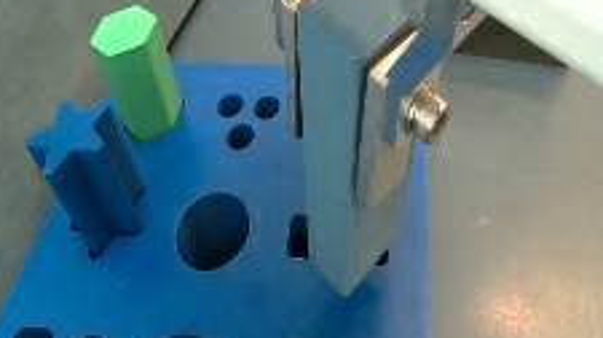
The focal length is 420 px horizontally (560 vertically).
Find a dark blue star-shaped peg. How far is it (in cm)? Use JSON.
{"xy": [87, 159], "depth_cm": 21.2}
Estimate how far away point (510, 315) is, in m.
0.261
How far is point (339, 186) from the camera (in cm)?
15.6
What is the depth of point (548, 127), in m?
0.335
